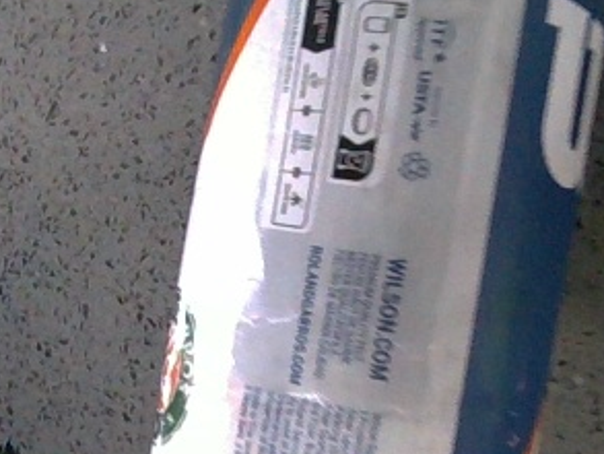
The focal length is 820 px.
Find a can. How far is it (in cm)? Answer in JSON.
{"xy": [355, 376], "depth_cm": 13.1}
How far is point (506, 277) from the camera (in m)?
0.13
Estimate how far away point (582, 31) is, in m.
0.14
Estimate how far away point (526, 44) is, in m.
0.13
